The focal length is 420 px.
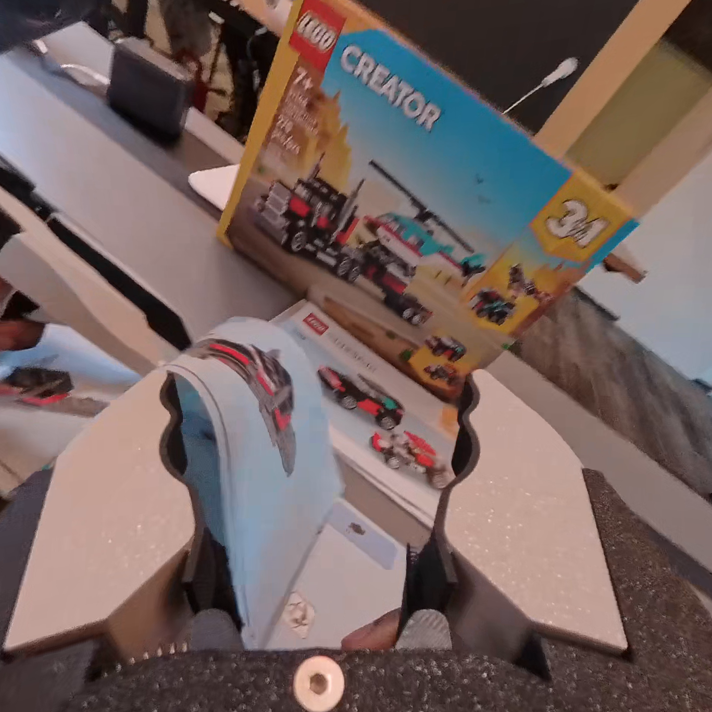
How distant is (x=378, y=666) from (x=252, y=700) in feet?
0.050

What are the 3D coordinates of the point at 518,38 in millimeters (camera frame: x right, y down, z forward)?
(121, -237, 355)

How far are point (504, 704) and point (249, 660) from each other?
0.100 ft

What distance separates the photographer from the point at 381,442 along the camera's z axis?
0.304m

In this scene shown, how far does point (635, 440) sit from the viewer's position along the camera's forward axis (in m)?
2.522

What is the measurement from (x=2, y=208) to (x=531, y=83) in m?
0.376

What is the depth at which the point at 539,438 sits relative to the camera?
98mm

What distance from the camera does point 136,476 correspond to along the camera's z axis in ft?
0.260

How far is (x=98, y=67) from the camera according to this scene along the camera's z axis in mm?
510

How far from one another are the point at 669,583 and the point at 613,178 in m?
5.267

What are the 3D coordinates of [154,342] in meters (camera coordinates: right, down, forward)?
(-0.072, -0.004, 0.144)

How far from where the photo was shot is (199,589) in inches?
2.67

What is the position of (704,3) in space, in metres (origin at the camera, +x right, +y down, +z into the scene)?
(2.855, -2.868, 4.011)

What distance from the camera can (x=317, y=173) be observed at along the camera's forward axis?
330 millimetres

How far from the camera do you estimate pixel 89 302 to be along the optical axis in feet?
0.426

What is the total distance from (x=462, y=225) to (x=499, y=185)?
0.033 meters

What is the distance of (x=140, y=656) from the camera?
0.192 ft
